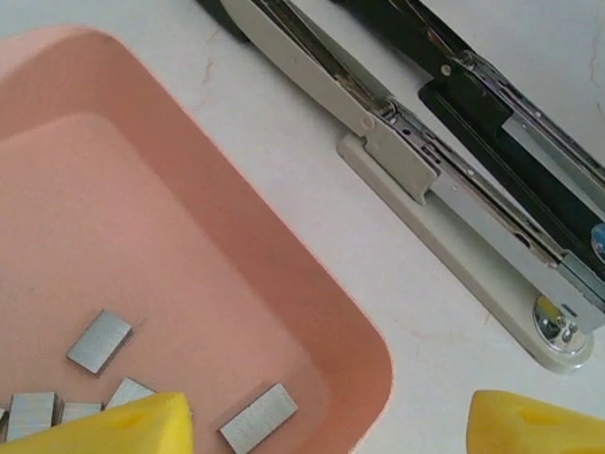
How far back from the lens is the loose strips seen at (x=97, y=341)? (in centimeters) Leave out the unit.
18.2
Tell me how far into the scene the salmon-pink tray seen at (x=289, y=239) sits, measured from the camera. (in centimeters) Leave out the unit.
18.2
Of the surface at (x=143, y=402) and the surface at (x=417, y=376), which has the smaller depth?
surface at (x=143, y=402)
